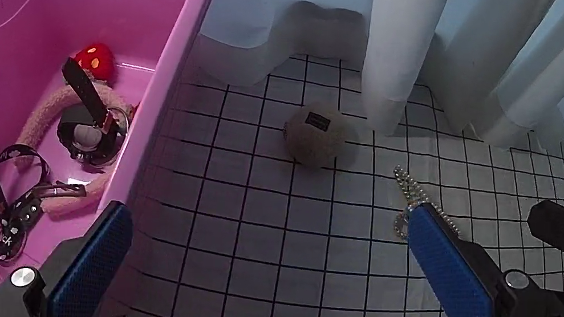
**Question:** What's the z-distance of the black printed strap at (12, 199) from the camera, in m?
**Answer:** 0.306

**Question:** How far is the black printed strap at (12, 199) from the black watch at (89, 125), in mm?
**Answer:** 139

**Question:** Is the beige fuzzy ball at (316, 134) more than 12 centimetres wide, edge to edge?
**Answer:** No

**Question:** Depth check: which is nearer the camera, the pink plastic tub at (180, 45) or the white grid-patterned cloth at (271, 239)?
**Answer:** pink plastic tub

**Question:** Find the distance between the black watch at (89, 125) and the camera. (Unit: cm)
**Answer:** 32.3

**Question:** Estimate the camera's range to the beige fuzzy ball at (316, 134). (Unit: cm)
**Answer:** 36.4

